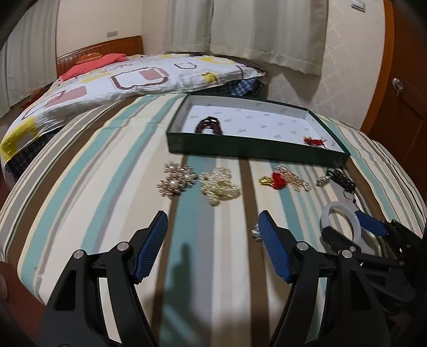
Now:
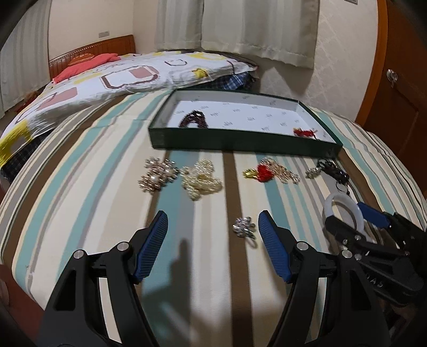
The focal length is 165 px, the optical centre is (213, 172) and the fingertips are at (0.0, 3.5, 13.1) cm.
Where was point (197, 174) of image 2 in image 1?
[216, 180]
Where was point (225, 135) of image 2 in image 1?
[241, 142]
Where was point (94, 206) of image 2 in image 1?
[110, 209]
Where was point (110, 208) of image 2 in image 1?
[128, 211]
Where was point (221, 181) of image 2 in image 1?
[239, 188]
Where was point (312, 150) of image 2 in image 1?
[321, 159]
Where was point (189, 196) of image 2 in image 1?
[209, 201]
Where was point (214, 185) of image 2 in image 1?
[233, 191]
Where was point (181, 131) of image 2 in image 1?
[199, 137]
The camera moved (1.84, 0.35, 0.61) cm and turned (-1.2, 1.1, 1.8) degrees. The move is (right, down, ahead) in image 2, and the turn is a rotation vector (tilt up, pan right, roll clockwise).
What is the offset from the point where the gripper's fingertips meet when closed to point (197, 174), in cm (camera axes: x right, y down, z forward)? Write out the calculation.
In image 1: (216, 180)
Lens distortion: small
Corrected for the turn = (216, 180) rotated by (1.2, -1.1, -1.8) degrees = (213, 176)
Parallax in x = 213 − 197 = 16 px
Pixels from centre = 213 − 213 = 0 px
Depth = (focal length × move right − pixels from centre × move ahead) ÷ parallax = (165 × 1.84 − 0 × 0.61) ÷ 16 = (303.6 − 0) ÷ 16 = 303.6 ÷ 16 = 19.0 cm
Right of the camera ≈ -2.0 cm
Down from the camera ≈ 0.2 cm
From the fingertips = (right, down, depth) − fingertips = (-2.0, 0.2, 19.0) − (0.0, 3.5, 13.1) = (-2.0, -3.3, 5.9) cm
Would closing now pinch that exact spot? no
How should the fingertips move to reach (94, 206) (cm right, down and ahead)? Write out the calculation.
In image 1: (110, 209)
Lens distortion: too large to triangulate
Depth by eye ≈ 15.4 cm
Right of the camera ≈ -14.2 cm
Down from the camera ≈ 4.1 cm
From the fingertips = (right, down, depth) − fingertips = (-14.2, 4.1, 15.4) − (0.0, 3.5, 13.1) = (-14.2, 0.6, 2.3) cm
Would closing now pinch that exact spot? no
